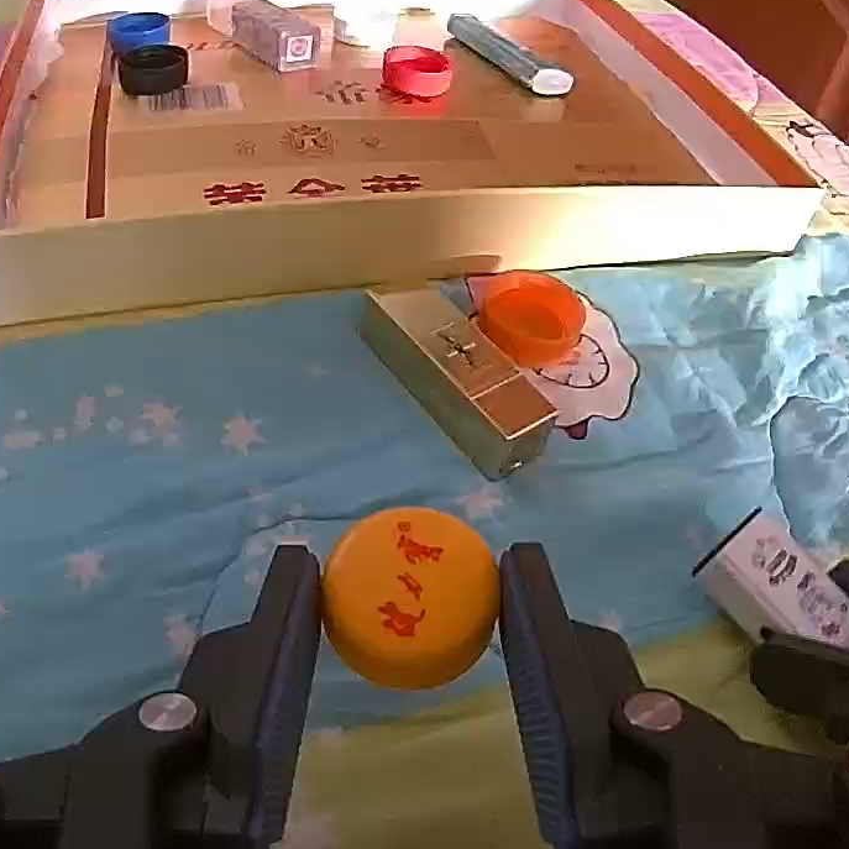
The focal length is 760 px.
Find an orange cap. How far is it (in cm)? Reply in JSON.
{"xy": [533, 314], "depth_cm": 21.5}
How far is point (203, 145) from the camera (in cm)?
26.0
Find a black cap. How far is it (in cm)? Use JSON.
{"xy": [152, 71], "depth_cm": 27.3}
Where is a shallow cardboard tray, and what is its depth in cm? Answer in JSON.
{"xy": [298, 262], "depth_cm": 21.3}
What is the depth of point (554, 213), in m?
0.23
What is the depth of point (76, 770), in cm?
6.6
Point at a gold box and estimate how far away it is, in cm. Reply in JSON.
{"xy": [459, 380], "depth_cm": 18.7}
